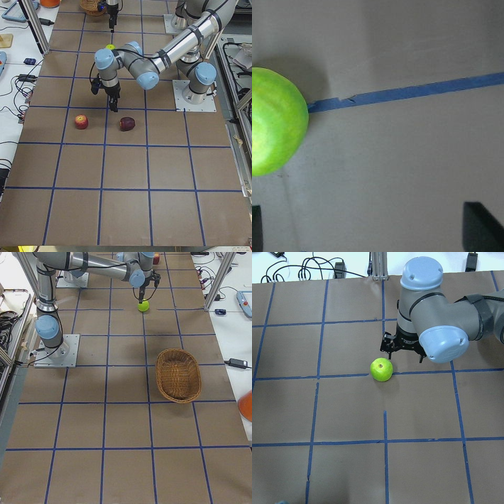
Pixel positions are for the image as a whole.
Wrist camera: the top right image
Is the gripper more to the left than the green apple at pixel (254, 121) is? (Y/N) N
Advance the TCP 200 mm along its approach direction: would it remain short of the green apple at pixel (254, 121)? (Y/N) N
